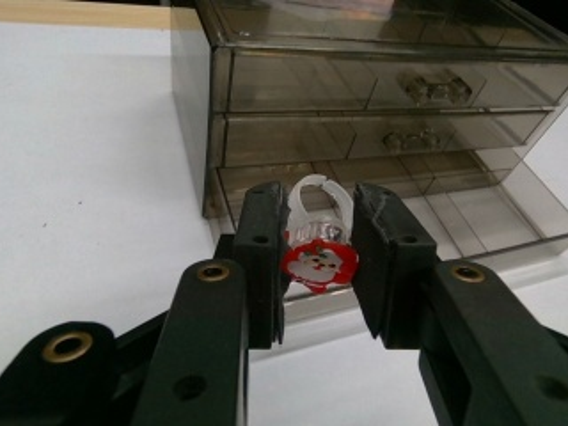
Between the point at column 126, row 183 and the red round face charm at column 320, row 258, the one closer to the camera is the red round face charm at column 320, row 258.
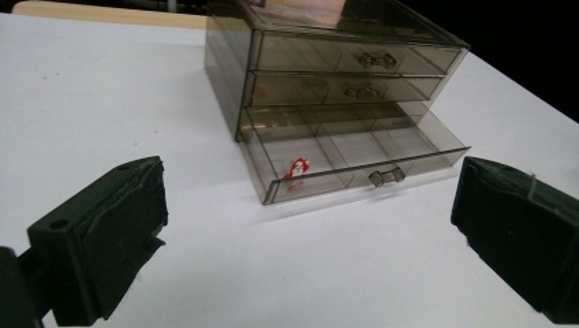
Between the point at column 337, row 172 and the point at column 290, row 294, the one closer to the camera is the point at column 290, row 294.
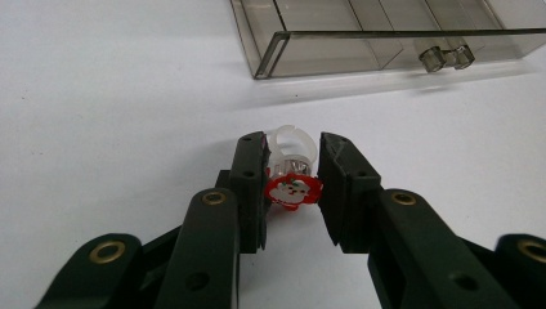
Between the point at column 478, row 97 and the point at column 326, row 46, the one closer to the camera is the point at column 326, row 46.
